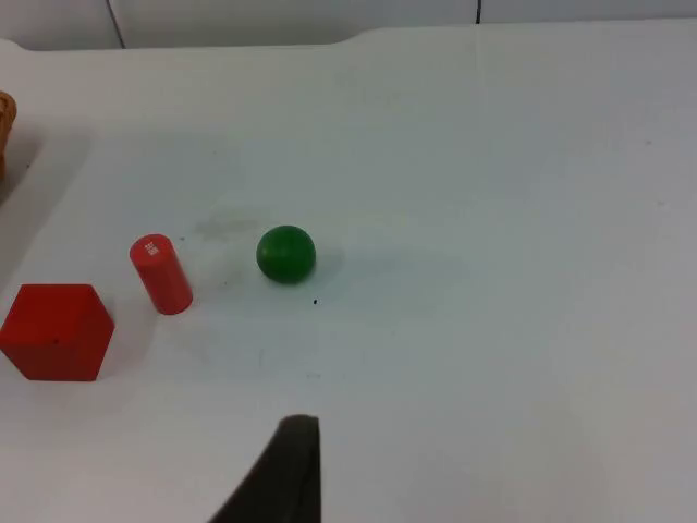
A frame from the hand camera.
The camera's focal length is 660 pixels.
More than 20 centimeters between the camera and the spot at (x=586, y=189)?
Yep
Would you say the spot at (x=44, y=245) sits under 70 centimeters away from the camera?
Yep
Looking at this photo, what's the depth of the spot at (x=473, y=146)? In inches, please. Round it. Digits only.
24
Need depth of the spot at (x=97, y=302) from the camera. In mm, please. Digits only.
462
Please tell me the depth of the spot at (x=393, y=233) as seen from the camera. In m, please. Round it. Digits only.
0.53
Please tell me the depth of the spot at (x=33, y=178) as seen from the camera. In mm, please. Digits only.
607
